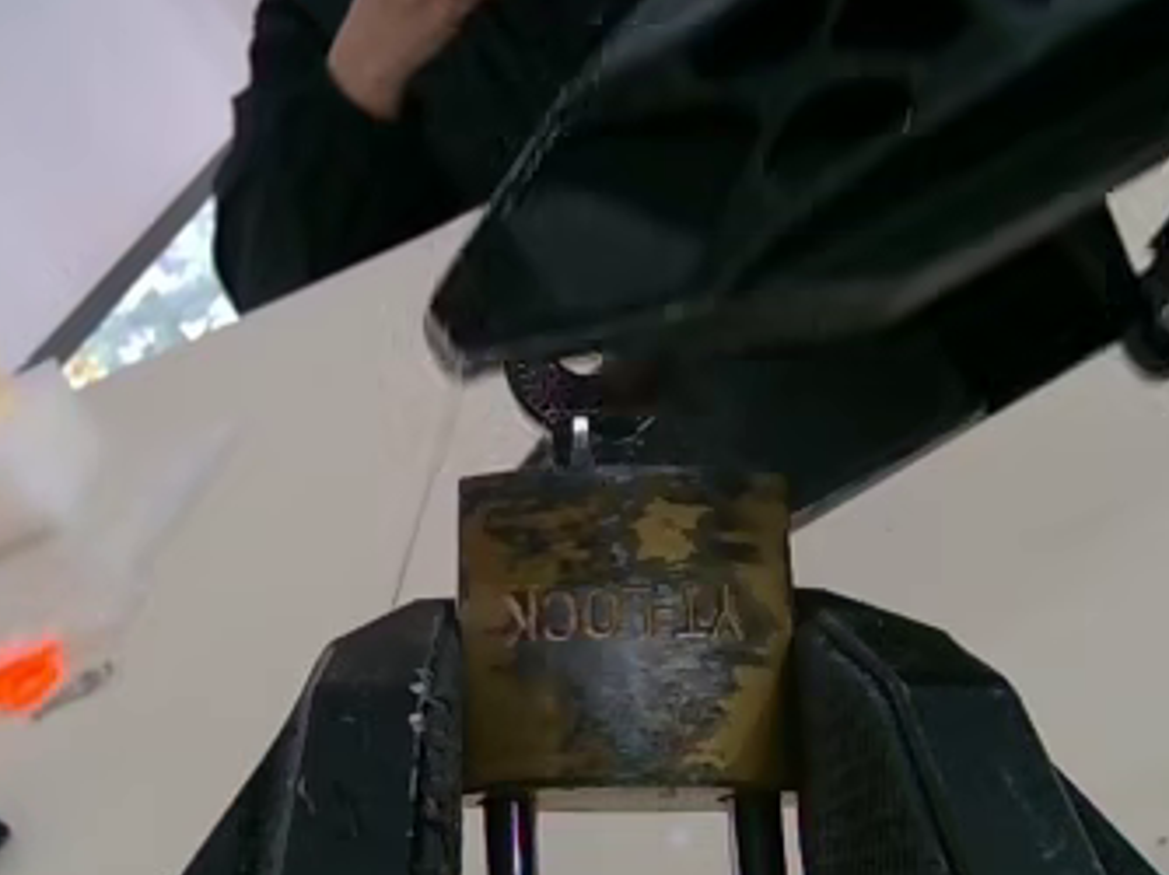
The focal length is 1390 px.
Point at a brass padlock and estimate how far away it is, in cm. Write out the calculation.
Position in the image: (624, 589)
Edge pixels: (624, 467), (624, 785)
Apparent size = 785 - 467 = 318 px
Actual size ~ 2.2 cm
Depth = focal length * actual size / apparent size = 1390 * 2.2 / 318 = 9.6 cm
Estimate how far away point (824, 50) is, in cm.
8.4
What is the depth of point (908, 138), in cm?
8.2
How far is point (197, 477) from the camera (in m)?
0.597
